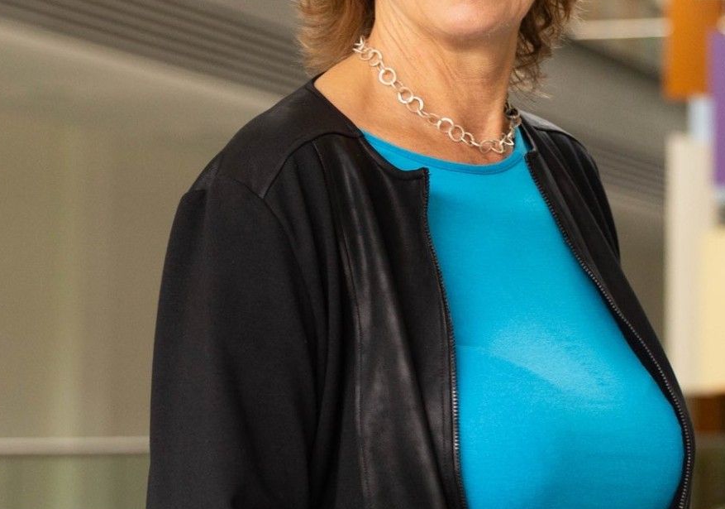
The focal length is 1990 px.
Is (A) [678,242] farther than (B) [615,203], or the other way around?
(B) [615,203]

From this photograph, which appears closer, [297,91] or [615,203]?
[297,91]

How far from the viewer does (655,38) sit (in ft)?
52.2

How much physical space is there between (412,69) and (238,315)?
0.34 m

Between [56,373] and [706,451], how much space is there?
6345mm

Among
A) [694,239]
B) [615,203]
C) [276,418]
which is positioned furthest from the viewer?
[615,203]

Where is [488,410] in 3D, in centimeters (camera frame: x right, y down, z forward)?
(10, 12, 155)

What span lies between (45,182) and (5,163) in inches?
16.6

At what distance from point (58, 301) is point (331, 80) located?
12.1 metres

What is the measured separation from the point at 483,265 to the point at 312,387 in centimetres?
21

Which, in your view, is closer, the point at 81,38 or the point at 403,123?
the point at 403,123

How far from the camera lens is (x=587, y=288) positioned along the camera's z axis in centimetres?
171

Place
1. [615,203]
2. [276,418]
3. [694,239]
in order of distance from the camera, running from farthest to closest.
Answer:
1. [615,203]
2. [694,239]
3. [276,418]

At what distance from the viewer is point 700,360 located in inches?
327

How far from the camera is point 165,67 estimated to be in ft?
33.4

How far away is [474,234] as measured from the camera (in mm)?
1665

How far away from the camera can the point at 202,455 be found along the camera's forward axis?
1.47m

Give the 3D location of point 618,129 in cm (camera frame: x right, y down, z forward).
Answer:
(209, -102, 1611)

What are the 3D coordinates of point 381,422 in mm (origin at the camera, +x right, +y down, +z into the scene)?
(15, 128, 1527)

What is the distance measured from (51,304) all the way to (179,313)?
40.2ft

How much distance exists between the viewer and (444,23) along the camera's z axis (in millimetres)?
1678

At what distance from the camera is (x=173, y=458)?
4.89 ft

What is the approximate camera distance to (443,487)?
4.99ft
